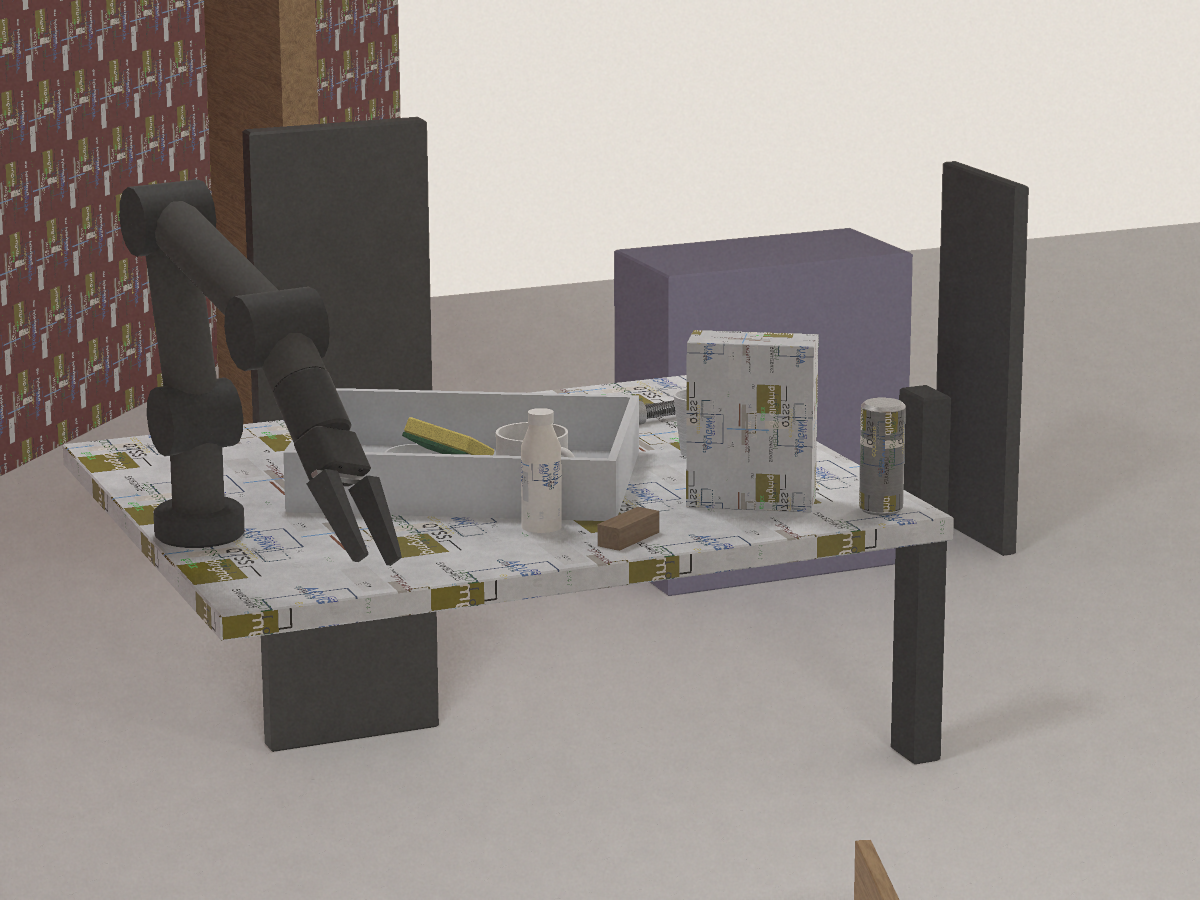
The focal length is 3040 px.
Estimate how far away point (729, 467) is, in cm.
365.5
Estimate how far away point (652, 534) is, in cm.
357.0
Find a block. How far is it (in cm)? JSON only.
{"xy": [628, 528], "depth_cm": 352.4}
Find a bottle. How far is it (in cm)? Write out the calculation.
Position in the image: (541, 474)
Opposite edges: (541, 408), (541, 532)
Apparent size = 532 - 408 = 124 px
Actual size: about 14.8 cm
Depth = focal length * actual size / apparent size = 3040 * 14.8 / 124 = 362.8 cm
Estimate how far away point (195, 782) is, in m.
5.042
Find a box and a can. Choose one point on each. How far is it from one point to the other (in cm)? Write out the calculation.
Box: at (751, 420), depth: about 363.5 cm
Can: at (882, 456), depth: about 361.9 cm
Offset in the image plane: about 16.1 cm
Depth offset = 363.5 - 361.9 = 1.6 cm
Distance = sqrt(offset in the image plane^2 + depth offset^2) = sqrt(16.1^2 + 1.6^2) = 16.2 cm
